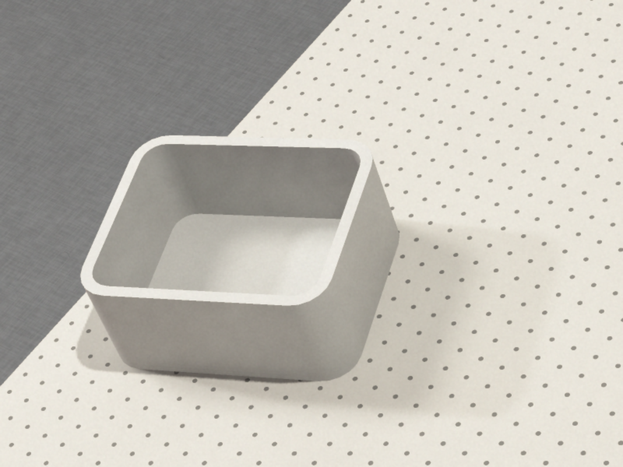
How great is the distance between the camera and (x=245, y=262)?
2.733 feet

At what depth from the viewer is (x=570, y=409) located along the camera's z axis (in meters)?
0.749

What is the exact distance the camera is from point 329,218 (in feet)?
2.746

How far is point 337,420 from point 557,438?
0.266ft

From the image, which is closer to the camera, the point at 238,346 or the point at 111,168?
the point at 238,346

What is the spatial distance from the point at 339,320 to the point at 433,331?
39 millimetres

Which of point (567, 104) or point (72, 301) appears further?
point (72, 301)

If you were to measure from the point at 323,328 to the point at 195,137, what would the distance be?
0.105 metres

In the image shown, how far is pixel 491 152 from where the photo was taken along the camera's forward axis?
33.17 inches

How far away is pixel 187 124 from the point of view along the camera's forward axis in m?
2.007

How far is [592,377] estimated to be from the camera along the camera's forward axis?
0.756 metres

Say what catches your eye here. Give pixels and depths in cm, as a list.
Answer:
- tray (244, 245): 84.0 cm

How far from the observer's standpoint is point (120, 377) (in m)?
0.814

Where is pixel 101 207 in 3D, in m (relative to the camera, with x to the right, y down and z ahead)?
(-0.189, -0.024, 1.962)

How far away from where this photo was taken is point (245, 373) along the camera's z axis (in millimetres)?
797

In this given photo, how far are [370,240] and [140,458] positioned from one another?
115mm

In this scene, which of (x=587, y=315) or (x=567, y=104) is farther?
(x=567, y=104)

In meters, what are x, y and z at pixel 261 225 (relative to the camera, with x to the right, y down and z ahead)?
(-0.020, -0.003, 0.844)
